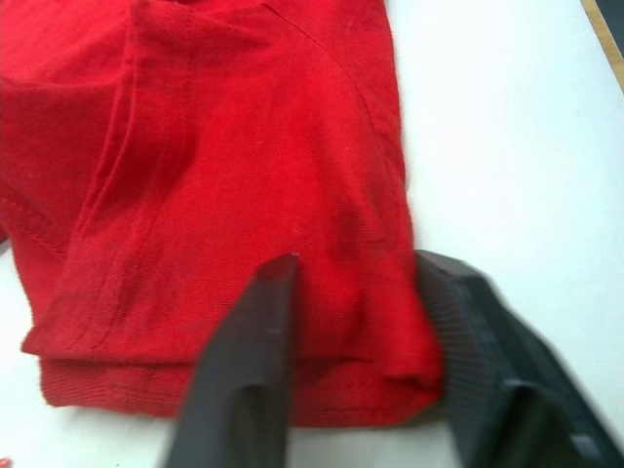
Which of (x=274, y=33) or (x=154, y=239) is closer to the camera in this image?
(x=154, y=239)

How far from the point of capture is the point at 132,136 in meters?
0.12

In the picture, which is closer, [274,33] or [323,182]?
[323,182]

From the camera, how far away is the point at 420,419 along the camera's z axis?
0.08 metres

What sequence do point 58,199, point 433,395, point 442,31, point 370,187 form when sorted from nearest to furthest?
point 433,395, point 370,187, point 58,199, point 442,31

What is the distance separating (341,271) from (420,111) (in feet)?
0.26

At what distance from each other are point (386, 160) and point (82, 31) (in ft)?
0.51

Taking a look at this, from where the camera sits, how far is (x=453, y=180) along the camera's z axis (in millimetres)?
120

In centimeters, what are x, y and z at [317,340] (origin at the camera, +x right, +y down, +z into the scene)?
(0.1, 2.5, 8.8)

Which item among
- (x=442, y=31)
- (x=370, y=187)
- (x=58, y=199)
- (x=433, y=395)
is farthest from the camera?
(x=442, y=31)

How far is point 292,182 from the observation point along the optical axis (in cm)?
11.1

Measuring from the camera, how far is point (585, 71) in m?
0.13

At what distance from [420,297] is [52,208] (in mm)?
117

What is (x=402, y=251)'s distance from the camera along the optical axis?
3.54 inches

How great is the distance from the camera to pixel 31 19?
196mm

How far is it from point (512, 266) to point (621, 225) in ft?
0.10

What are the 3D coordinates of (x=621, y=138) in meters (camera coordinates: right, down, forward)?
(0.095, -0.029, 0.116)

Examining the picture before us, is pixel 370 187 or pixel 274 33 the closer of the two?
pixel 370 187

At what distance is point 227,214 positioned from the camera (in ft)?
0.36

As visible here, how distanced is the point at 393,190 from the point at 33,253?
0.376 ft

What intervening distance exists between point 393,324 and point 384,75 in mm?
90

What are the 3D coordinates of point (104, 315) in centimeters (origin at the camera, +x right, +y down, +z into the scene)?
(-5.4, 2.2, 10.0)

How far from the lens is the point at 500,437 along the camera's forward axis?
6.3 cm
